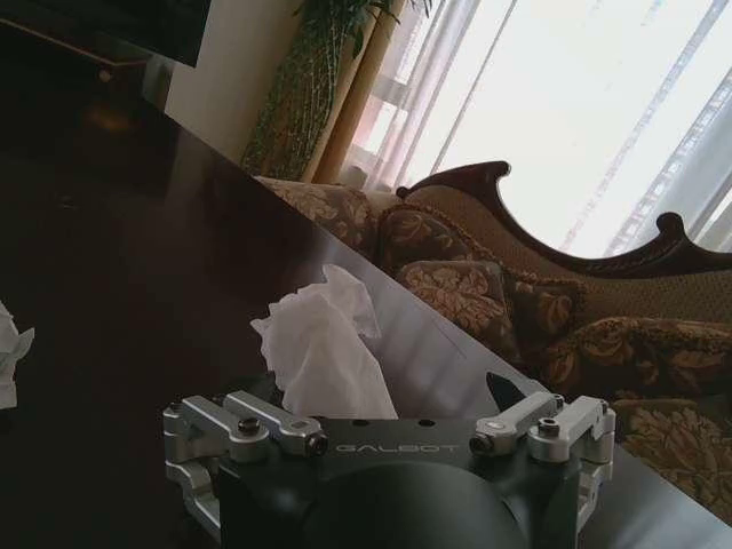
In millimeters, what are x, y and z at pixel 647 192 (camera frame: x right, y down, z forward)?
(1165, -345, 1804)

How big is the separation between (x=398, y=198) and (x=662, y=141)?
42.30 inches

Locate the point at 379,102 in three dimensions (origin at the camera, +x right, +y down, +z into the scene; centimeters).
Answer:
(10.2, -101.2, 257.4)

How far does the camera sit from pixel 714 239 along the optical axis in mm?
1706

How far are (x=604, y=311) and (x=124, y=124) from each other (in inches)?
49.41

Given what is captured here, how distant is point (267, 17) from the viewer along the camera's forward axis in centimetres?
246.5

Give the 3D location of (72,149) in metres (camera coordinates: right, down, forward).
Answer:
(-0.267, -0.119, 0.409)

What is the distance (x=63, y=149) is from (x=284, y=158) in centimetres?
163.8

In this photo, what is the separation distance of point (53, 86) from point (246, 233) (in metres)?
0.370

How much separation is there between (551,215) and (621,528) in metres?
1.976

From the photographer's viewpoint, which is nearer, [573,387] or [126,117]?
[126,117]

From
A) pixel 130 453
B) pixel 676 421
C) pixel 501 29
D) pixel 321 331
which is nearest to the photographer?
pixel 130 453

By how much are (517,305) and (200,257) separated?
1159 mm

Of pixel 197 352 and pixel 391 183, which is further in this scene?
pixel 391 183

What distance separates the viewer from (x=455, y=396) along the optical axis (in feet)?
0.981

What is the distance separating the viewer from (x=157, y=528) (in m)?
0.153

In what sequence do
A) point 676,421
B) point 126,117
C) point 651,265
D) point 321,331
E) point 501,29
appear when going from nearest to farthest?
point 321,331 < point 126,117 < point 676,421 < point 651,265 < point 501,29

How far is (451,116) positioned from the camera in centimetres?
227.6

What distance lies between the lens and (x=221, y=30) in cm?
233.4

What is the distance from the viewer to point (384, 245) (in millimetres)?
1507

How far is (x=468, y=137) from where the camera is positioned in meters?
2.231

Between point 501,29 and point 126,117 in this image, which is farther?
point 501,29

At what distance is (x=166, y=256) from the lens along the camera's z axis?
1.027 feet
